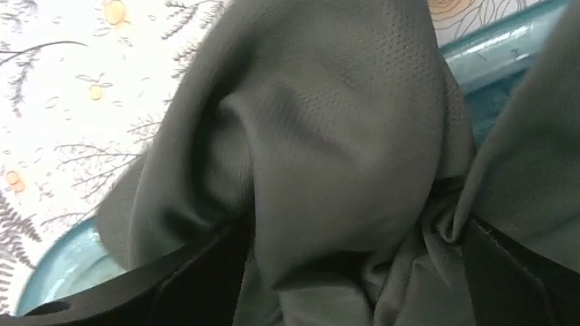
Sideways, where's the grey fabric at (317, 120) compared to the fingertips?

Left: 10 mm

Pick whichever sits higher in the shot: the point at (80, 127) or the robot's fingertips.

The point at (80, 127)

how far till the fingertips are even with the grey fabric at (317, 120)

~9 mm

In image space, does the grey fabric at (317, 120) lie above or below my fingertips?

Above

